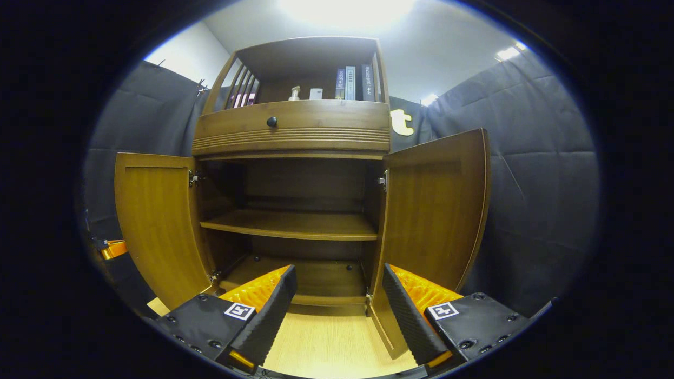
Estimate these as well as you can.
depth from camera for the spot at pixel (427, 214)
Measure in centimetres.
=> 21.8 centimetres.
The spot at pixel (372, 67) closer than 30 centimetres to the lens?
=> Nope.
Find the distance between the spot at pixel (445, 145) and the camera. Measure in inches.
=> 7.0 inches.
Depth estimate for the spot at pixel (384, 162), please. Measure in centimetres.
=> 38.2 centimetres.
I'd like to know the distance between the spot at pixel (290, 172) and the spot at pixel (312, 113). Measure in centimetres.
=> 41.0 centimetres.
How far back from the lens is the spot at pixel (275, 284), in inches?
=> 4.1 inches.
